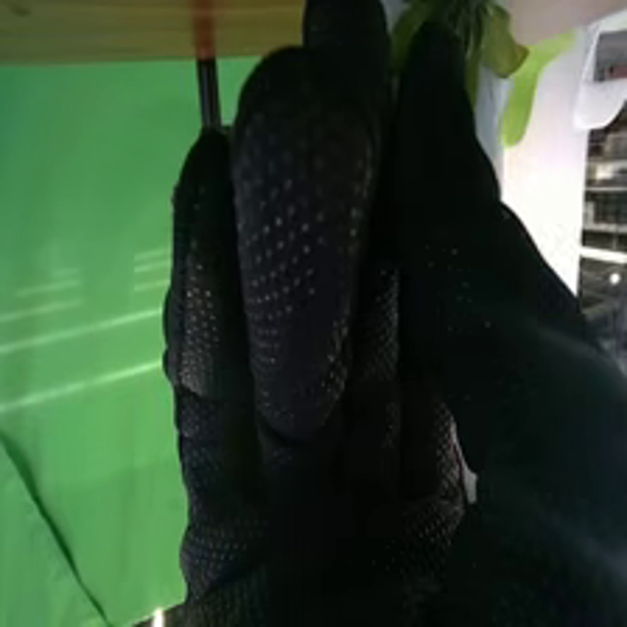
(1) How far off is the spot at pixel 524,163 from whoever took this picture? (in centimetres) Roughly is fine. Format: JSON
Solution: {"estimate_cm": 234}
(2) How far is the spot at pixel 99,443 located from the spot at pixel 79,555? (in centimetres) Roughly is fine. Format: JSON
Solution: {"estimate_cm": 26}
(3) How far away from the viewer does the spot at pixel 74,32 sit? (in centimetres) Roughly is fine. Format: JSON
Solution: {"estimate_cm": 25}
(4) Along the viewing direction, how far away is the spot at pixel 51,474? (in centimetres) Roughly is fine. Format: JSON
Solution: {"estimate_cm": 109}
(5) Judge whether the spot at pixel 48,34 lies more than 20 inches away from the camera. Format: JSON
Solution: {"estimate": false}
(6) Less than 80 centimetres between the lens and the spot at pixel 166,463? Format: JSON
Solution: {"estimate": false}
